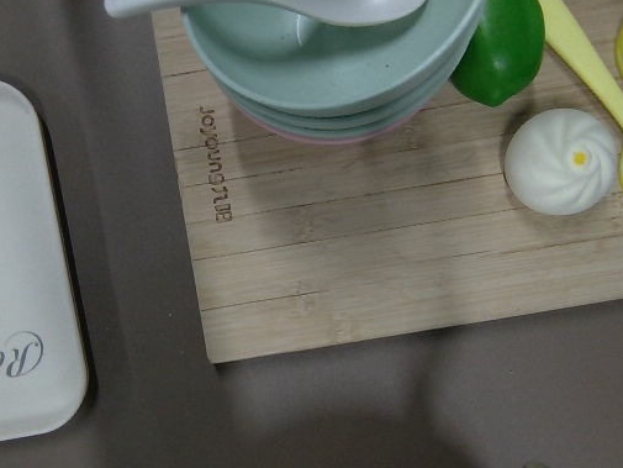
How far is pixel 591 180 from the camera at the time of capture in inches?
12.25

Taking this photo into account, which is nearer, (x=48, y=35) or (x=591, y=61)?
(x=591, y=61)

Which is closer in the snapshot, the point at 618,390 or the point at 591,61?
the point at 591,61

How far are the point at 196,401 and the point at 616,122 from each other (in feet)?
1.010

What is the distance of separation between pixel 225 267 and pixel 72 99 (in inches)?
5.77

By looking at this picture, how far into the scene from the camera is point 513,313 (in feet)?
1.135

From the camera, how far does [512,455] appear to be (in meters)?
0.361

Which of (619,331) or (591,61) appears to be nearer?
(591,61)

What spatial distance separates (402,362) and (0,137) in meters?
0.293

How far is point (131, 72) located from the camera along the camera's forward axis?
1.182 ft

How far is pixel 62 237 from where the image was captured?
360 millimetres

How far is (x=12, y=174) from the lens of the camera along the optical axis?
14.18 inches

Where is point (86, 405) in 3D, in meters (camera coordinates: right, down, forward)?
(-0.144, 0.110, 0.361)

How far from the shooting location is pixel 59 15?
360 millimetres

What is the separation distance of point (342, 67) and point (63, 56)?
0.629ft

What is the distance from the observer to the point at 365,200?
345 mm

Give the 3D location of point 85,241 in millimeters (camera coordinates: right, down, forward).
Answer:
(-144, 5, 360)

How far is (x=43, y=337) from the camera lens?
1.183 feet

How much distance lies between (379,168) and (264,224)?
0.252ft

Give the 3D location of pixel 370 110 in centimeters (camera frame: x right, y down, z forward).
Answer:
(2.5, -5.2, 24.1)

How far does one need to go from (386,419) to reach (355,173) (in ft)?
0.511
